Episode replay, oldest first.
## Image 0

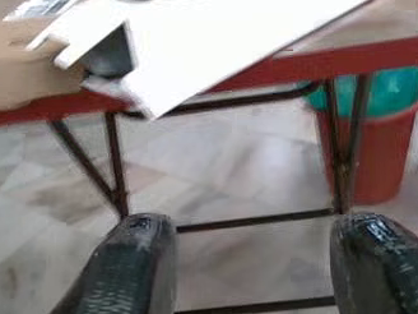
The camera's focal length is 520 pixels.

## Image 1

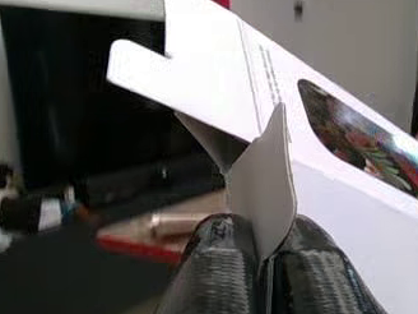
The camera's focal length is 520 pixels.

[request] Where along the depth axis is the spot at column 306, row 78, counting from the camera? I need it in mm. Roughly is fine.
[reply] 175 mm
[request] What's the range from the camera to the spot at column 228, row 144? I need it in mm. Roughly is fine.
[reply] 118 mm
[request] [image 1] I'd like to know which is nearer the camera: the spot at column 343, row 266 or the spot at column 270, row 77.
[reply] the spot at column 343, row 266
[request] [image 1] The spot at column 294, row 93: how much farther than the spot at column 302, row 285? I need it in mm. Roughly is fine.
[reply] 90 mm
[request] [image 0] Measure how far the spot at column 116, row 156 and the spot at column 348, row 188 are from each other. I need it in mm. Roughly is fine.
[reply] 386 mm
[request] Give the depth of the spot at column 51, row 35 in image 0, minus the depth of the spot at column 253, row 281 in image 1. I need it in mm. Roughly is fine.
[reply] 223 mm
